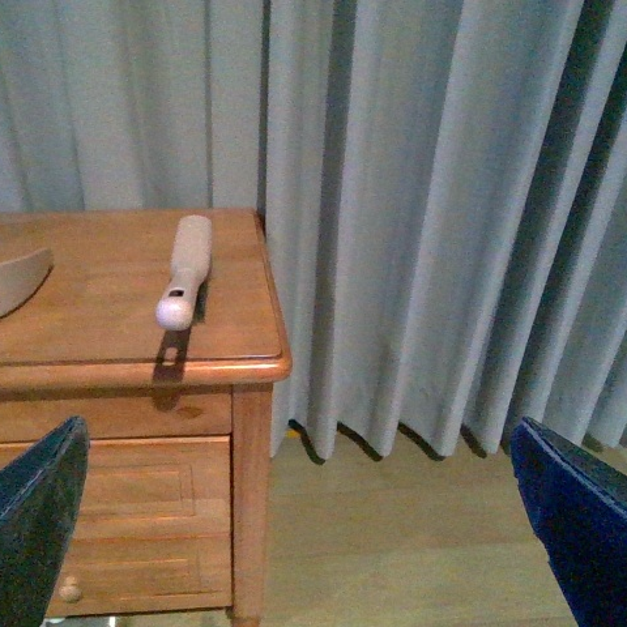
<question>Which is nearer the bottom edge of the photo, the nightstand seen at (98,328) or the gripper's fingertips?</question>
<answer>the gripper's fingertips</answer>
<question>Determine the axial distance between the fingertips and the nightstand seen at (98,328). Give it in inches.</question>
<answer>13.8 inches</answer>
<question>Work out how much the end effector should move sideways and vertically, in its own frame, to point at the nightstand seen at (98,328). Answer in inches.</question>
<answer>left: 6.2 inches / down: 7.4 inches</answer>
